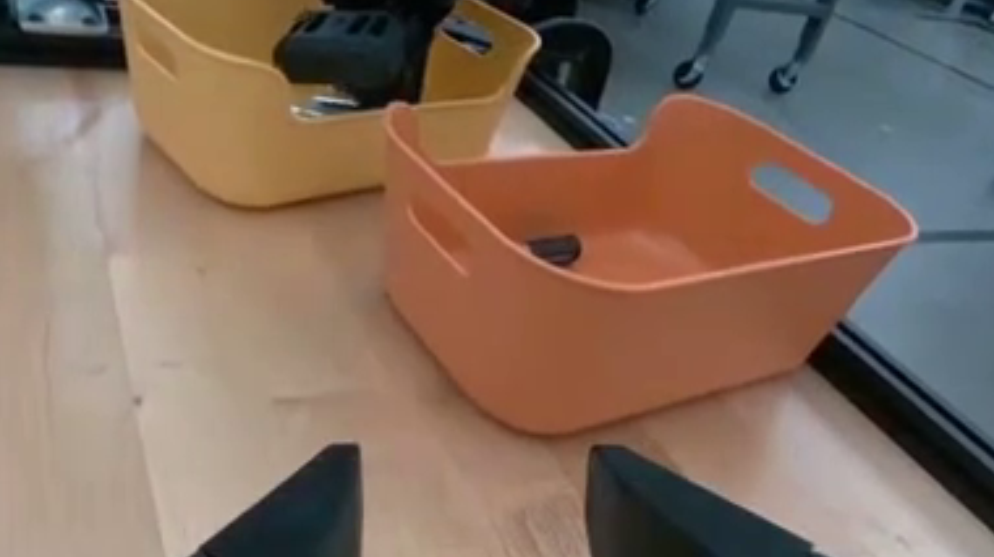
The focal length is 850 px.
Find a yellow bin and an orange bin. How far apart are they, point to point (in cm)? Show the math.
Yellow bin: at (265, 155), depth ≈ 39.2 cm
Orange bin: at (741, 241), depth ≈ 41.7 cm
Difference in the image plane ≈ 23.2 cm
Depth difference = 41.7 - 39.2 = 2.5 cm
Total distance = √(difference in the image plane² + depth difference²) = √(23.2² + 2.5²) = 23.3 cm
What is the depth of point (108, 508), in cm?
25.5
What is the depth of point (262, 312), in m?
0.348
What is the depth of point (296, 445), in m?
0.291
